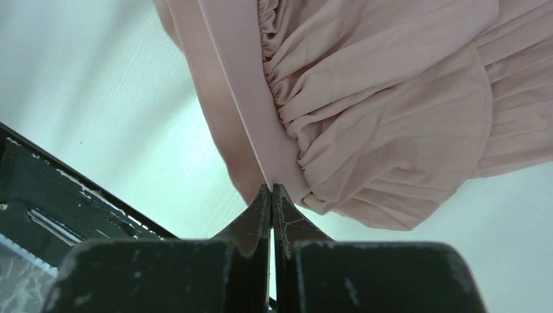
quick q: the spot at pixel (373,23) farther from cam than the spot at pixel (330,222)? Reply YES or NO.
NO
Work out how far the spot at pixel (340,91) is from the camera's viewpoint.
8.9 inches
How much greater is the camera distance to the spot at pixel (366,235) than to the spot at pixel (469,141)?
2.0 inches
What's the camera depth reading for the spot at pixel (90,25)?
11.5 inches
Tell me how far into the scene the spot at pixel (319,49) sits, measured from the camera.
9.0 inches
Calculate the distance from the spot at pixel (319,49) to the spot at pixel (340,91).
1.5 inches
